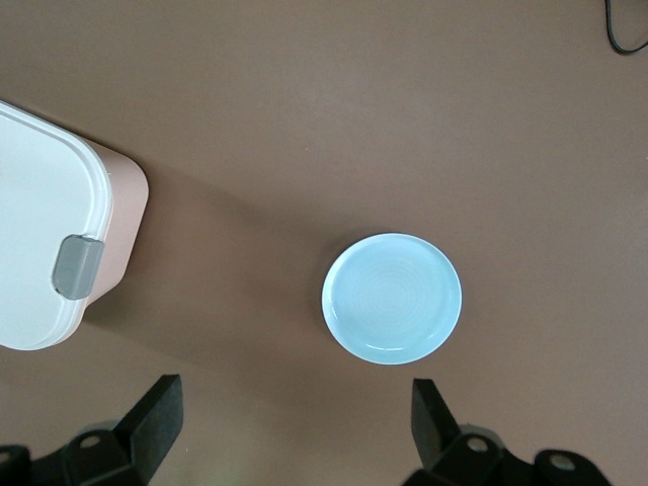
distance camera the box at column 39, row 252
About 383 mm

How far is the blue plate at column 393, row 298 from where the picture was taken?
About 536 mm

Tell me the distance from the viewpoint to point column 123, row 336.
About 569 mm

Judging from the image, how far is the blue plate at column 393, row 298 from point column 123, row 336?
About 395 mm

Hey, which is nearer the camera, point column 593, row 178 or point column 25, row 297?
Point column 25, row 297

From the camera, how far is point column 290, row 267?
About 536 mm

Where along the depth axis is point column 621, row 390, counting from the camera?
About 548 mm

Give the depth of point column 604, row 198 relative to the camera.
About 495 mm

